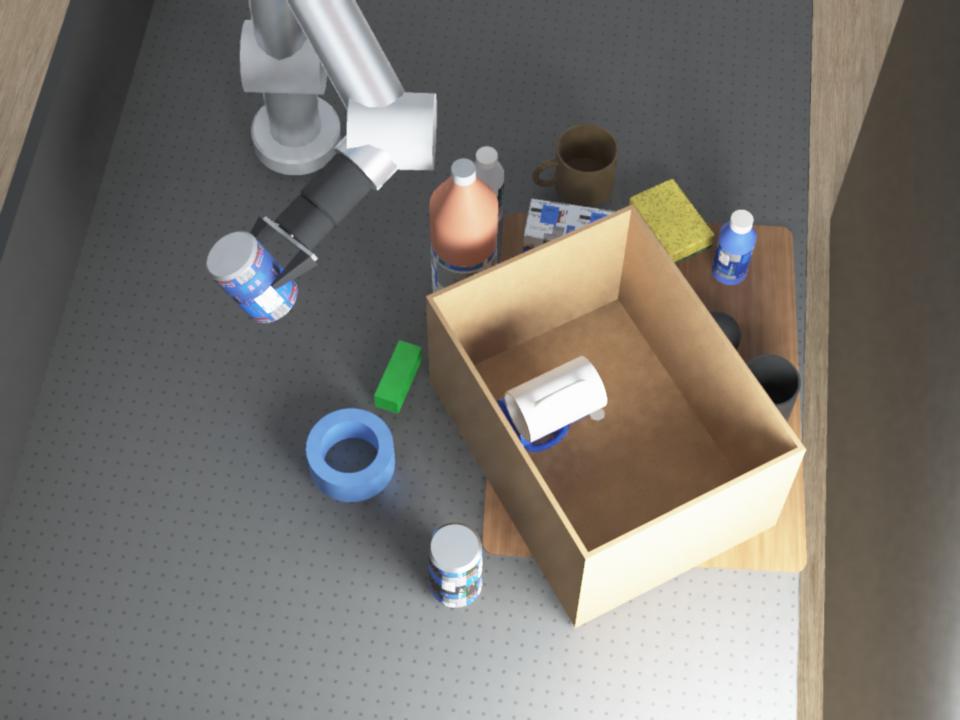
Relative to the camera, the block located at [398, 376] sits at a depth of 7 feet.
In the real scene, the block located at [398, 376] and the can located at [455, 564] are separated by 1 foot, point to point.
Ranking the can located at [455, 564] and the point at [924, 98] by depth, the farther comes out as the point at [924, 98].
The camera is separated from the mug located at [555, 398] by 6 feet.
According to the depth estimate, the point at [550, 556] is 7 feet from the camera.
